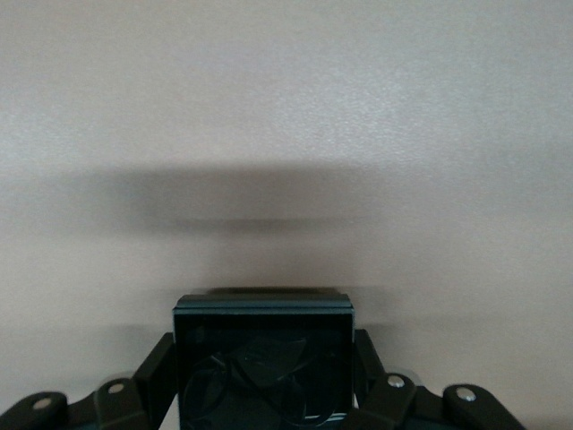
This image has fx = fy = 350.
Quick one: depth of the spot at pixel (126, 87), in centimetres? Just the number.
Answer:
14.6
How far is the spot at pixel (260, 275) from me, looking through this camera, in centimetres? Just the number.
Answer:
15.7
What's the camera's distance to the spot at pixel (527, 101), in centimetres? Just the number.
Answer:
14.0
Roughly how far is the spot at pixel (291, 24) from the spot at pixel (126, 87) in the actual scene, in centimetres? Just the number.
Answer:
7.4
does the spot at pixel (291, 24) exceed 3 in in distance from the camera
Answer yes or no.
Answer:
Yes
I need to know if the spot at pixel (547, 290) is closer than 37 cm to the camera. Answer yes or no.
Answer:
Yes
